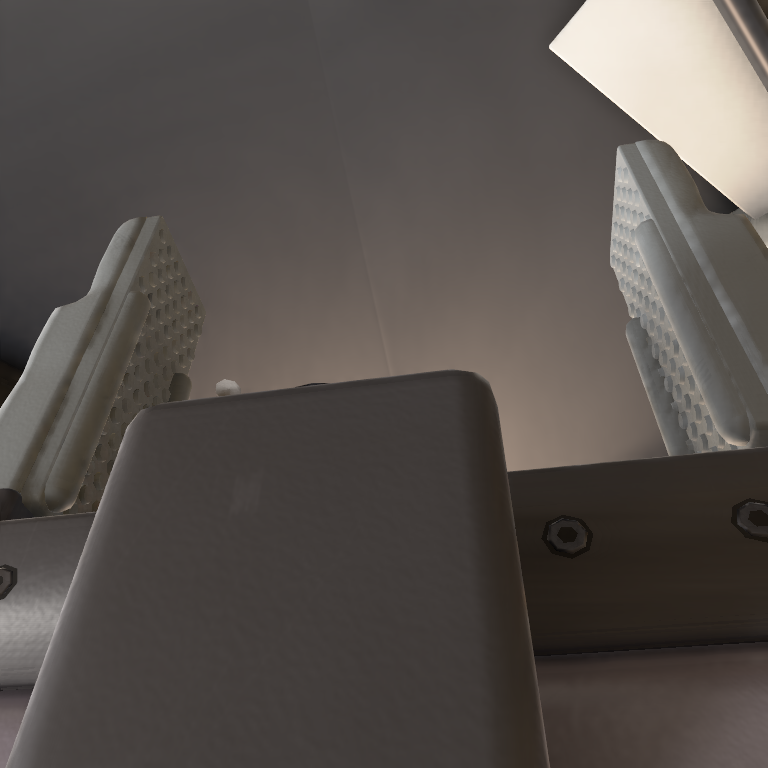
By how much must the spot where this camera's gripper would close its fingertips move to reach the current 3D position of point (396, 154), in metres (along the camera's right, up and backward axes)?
(0.003, 0.058, -0.123)

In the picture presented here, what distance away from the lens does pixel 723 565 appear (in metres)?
0.064

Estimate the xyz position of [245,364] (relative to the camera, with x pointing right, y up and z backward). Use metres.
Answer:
(-0.071, 0.010, -0.361)

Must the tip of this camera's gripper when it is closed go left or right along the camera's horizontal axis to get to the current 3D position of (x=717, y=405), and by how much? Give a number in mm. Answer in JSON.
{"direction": "right", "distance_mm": 42}

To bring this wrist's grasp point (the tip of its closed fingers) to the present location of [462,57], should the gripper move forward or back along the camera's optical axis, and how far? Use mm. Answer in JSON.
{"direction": "forward", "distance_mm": 96}

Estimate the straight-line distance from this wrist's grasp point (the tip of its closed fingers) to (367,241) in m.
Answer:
0.155

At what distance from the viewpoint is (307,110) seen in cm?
26.6

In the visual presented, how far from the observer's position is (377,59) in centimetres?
25.2

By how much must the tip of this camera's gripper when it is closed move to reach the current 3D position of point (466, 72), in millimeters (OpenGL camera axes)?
(28, 81, -100)

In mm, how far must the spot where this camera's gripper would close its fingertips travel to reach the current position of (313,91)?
134

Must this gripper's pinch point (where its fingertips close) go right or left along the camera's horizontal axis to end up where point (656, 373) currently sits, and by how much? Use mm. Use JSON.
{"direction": "right", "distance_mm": 47}

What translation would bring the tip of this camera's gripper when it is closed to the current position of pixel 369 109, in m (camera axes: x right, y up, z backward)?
(-0.007, 0.071, -0.110)

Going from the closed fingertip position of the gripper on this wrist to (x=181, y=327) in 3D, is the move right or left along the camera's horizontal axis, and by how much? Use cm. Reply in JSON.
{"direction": "left", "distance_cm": 4.6}

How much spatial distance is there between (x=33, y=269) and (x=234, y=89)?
134 millimetres

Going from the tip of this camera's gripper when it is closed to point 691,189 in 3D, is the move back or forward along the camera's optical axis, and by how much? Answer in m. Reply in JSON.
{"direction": "back", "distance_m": 0.031}

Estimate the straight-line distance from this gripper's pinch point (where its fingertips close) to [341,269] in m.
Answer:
0.165

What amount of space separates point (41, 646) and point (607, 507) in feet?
0.191

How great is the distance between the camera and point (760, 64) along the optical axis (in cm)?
22.2

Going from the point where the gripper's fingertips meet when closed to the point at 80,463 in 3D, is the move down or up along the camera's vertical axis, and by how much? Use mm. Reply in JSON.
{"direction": "down", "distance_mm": 44}
